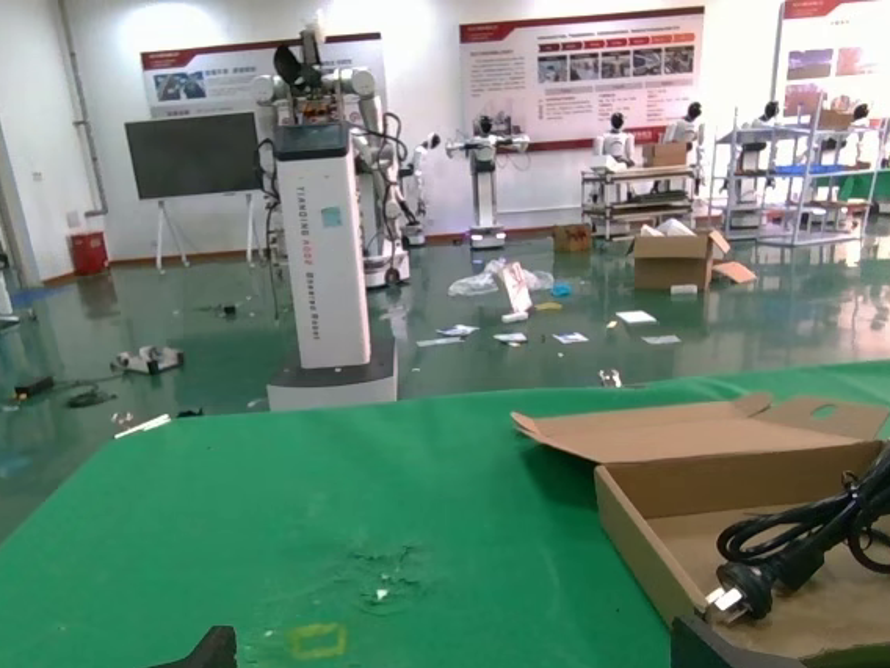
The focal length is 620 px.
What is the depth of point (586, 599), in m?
0.428
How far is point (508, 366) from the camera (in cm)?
315.9
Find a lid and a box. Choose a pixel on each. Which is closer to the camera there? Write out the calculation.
Lid: pixel (734, 427), depth ≈ 63.2 cm
Box: pixel (657, 156), depth ≈ 558.1 cm
Compare the depths: 63.2 < 558.1
Closer to the camera: lid
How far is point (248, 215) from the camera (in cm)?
615.9
